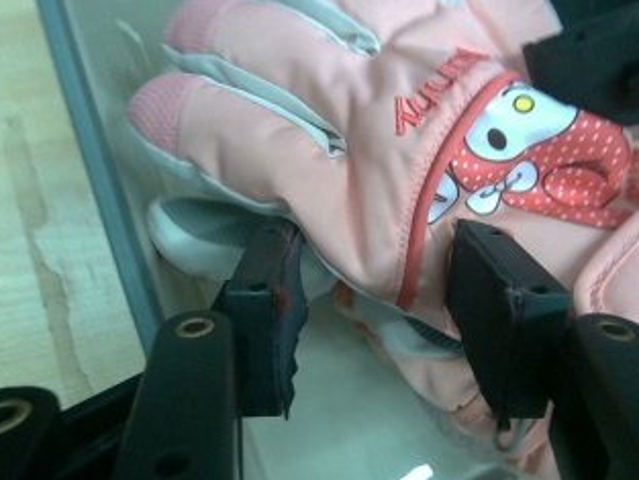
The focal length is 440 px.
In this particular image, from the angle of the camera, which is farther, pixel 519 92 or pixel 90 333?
pixel 90 333

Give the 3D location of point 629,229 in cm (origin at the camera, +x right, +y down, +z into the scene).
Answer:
(7.1, -0.2, 9.7)

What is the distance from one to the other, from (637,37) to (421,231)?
0.183 feet

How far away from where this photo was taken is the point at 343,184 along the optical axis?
3.66 inches

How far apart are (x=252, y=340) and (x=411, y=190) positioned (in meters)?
0.047

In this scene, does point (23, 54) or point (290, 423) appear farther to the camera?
point (23, 54)

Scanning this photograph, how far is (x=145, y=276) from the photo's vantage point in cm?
9.9

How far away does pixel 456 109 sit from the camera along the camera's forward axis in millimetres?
97

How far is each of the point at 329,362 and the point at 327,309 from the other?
0.073ft

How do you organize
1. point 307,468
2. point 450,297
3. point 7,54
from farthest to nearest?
point 7,54 → point 307,468 → point 450,297

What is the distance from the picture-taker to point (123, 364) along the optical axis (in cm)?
17.5

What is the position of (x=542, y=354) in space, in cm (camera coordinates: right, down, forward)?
(3.5, 1.8, 6.8)

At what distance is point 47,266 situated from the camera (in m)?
0.182

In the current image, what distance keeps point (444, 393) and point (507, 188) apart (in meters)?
0.052

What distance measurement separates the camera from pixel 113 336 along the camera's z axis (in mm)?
177

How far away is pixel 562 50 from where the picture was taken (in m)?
0.089

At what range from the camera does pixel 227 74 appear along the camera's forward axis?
9.8 cm
